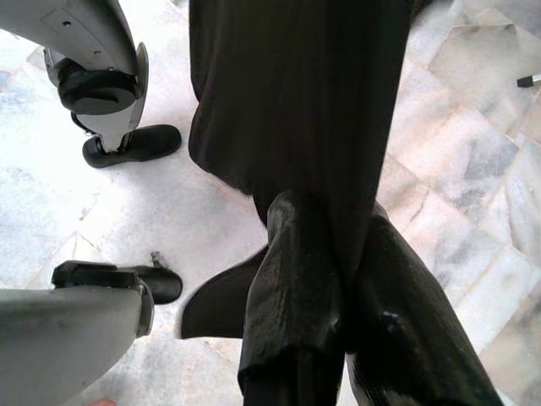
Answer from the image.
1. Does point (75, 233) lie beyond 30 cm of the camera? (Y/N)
Y.
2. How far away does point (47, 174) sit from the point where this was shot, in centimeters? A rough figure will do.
64 cm.
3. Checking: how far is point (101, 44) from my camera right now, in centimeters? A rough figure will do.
29 cm.
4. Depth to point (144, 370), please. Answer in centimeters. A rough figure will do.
61 cm.
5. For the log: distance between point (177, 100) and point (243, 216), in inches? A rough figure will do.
11 in.
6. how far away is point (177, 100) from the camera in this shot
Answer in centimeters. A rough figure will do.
72 cm.
